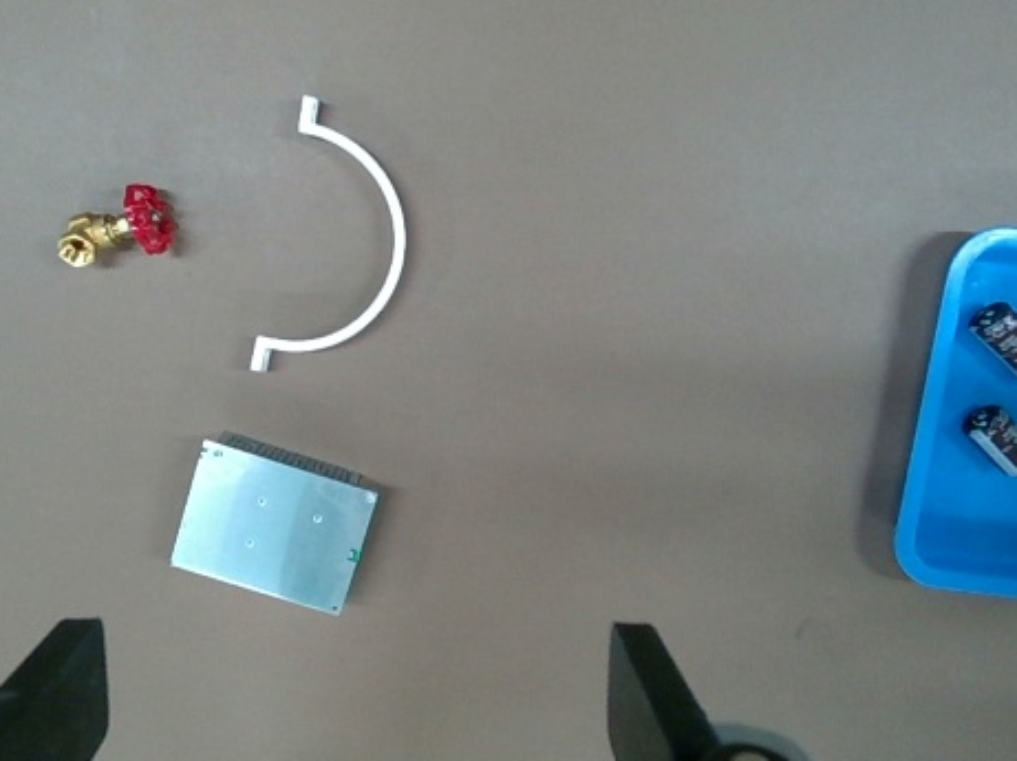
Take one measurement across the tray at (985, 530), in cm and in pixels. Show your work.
True span ≈ 26.6 cm
Opposite edges: (1002, 230), (1002, 594)
Span in the image = 594 - 230 = 364 px
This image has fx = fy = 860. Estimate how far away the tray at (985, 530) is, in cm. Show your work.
Depth = focal length × true span / span in the image = 860 × 26.6 / 364 = 62.8 cm
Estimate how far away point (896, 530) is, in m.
0.620
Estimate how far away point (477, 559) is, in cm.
65.5
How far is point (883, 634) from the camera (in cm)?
65.8
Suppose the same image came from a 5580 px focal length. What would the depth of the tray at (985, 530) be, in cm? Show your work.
Depth = focal length × true span / span in the image = 5580 × 26.6 / 364 = 407.8 cm
